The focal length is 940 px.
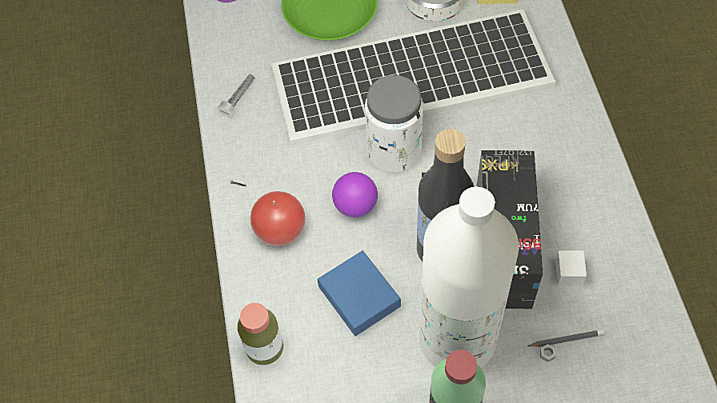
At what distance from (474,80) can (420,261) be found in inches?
10.61

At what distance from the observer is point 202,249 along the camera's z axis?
6.387 feet

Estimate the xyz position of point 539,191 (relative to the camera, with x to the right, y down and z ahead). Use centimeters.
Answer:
(22.5, -1.2, 116.4)

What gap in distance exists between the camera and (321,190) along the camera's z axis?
117.7 centimetres

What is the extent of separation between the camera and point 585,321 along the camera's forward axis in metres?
1.076

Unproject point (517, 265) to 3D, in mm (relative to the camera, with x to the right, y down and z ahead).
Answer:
(171, 68, 1010)

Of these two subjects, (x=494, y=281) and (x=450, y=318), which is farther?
(x=450, y=318)

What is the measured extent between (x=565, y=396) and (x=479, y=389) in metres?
0.164

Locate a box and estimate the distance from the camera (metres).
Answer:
(358, 293), 1.078 metres

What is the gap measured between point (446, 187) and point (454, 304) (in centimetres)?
14.0

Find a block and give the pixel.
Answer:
(570, 268)

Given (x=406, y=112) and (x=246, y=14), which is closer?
(x=406, y=112)

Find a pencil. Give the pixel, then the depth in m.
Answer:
[568,338], 1.059 m

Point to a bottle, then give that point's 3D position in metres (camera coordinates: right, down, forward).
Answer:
(466, 277), at (0.097, 0.069, 0.844)

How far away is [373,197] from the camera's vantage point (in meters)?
1.123

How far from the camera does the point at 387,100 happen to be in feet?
3.592

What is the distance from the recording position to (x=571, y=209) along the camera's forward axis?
1149 mm

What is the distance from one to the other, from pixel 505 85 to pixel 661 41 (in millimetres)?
1096

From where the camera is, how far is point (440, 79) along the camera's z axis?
4.052 ft

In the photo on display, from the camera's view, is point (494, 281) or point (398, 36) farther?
point (398, 36)

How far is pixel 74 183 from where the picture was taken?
2040 millimetres
